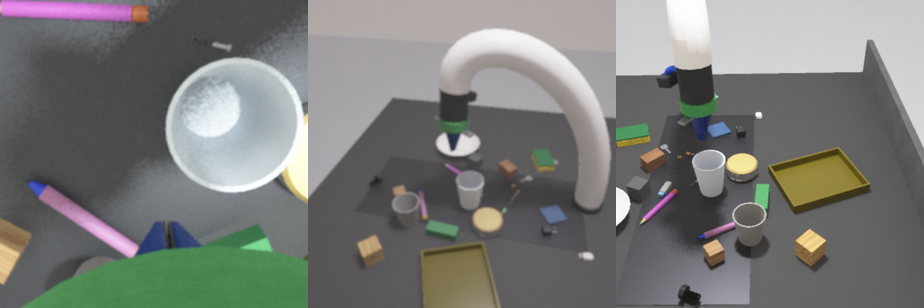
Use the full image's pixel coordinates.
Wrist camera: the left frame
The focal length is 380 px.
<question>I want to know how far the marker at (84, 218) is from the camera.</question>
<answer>roughly 33.8 cm</answer>
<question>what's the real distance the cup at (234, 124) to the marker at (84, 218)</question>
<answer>roughly 15.4 cm</answer>
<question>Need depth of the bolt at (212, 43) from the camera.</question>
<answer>roughly 30.9 cm</answer>
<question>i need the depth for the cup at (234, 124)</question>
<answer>roughly 32.5 cm</answer>
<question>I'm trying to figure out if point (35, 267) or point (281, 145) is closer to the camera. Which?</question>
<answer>point (281, 145)</answer>
